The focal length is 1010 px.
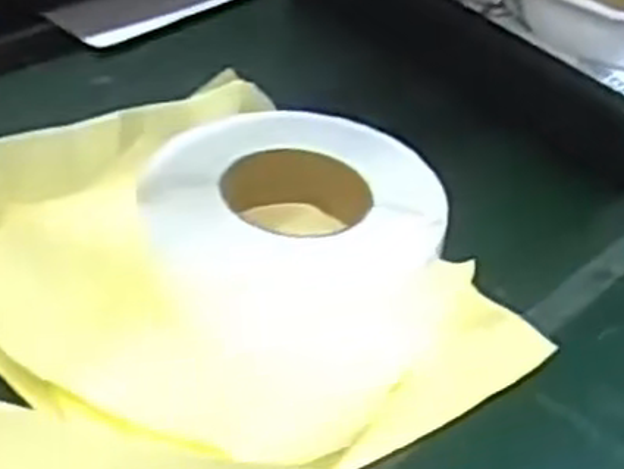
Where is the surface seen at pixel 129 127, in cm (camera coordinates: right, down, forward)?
(-10.5, -6.4, 62.4)

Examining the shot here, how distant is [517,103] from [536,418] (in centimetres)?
25.3

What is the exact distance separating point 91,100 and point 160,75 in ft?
0.17

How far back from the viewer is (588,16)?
2.073 feet

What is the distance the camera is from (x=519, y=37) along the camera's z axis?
65.4cm

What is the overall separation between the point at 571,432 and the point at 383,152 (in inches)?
7.76

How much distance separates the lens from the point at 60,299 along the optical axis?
49.8 centimetres

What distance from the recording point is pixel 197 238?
0.54 m

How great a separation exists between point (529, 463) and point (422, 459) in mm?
51

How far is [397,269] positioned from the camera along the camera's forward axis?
0.53 meters

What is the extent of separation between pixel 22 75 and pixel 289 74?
0.18m

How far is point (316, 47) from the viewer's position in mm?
760

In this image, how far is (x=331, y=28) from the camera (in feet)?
2.55

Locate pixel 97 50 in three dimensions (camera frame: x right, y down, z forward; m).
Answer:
(-0.145, -0.127, 0.731)

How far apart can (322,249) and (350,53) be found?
0.849 ft

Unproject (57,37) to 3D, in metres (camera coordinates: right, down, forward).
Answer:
(-0.173, -0.137, 0.738)

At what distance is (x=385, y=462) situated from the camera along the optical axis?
1.511ft

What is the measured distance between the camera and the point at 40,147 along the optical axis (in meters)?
0.59
